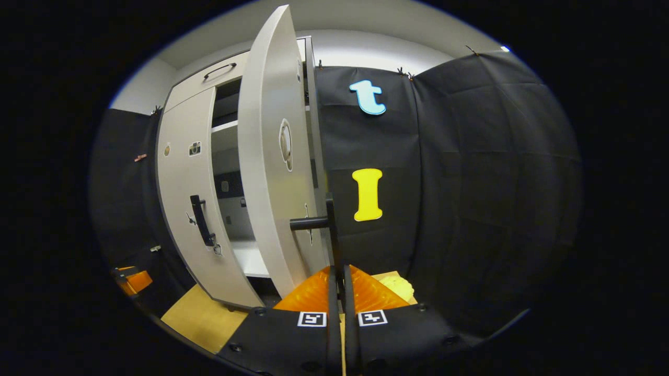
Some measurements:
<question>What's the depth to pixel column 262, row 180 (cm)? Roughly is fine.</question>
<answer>Roughly 7cm.</answer>
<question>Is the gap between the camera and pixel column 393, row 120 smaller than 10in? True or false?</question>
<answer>false</answer>
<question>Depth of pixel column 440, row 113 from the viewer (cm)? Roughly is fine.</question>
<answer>Somewhere near 66cm.</answer>
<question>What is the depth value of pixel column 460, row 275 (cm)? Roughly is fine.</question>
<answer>Depth: 58cm.</answer>
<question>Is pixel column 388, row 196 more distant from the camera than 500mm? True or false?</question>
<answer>true</answer>
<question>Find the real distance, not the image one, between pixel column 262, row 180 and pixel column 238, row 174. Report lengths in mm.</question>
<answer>About 543mm apart.</answer>
